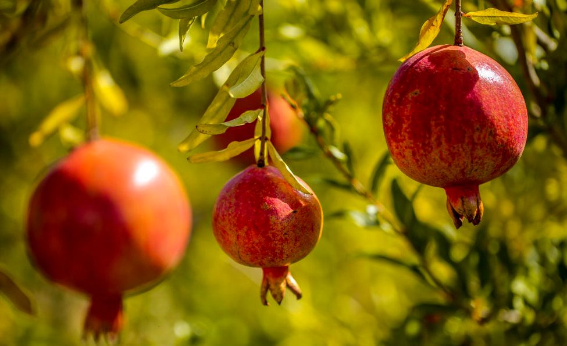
Question: how long is the thing, the leaf with visible midrib at [219, 103]
Answer: 5 centimeters

Question: How wide does the hand have to open to take the red pomegranate at [107, 225]?
Answer: 9 centimeters

Question: Looking at this photo, what's the depth of the red pomegranate at [107, 225]?
Answer: 57 centimeters

